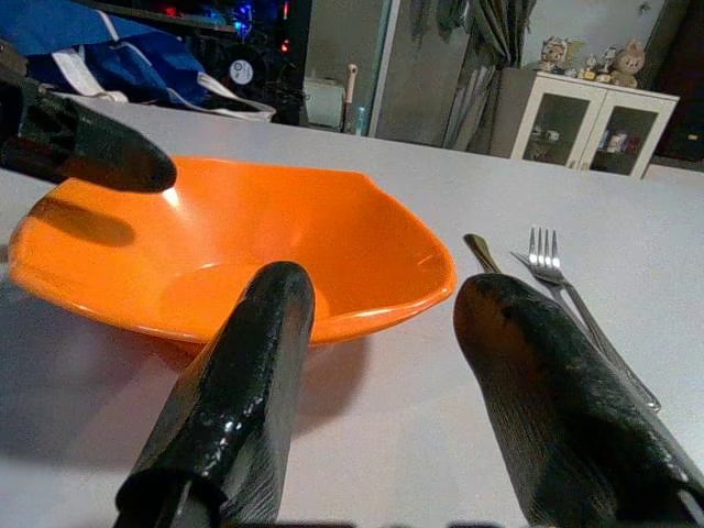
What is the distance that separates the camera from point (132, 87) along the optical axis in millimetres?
743

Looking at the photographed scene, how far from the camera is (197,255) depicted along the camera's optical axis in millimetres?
260

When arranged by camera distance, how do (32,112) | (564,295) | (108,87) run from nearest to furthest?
1. (32,112)
2. (564,295)
3. (108,87)

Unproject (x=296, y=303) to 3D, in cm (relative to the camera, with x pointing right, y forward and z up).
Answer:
(-1.1, 8.6, -0.8)

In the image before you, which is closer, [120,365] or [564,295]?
[120,365]

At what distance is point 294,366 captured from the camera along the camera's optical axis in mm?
79

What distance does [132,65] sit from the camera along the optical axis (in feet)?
2.41

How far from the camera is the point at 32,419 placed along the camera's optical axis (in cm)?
14.9

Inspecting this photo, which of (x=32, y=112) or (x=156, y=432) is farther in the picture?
(x=32, y=112)

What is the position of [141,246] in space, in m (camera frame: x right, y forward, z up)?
(-0.112, 0.235, 0.007)

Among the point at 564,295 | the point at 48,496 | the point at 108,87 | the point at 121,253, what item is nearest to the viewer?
the point at 48,496

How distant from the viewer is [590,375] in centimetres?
6.3

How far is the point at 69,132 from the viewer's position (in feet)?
0.56

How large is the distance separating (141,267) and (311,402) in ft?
0.39

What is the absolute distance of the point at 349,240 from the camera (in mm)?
264

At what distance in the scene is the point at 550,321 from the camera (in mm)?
74

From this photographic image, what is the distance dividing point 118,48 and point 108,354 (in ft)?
2.36

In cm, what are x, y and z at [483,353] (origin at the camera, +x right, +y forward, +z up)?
(2.6, 8.8, -1.9)

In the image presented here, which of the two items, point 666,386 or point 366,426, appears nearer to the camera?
point 366,426

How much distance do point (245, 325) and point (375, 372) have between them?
0.14m

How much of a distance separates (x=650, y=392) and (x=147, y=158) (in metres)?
0.27

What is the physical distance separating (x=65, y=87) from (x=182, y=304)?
0.65 m

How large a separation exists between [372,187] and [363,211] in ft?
0.06
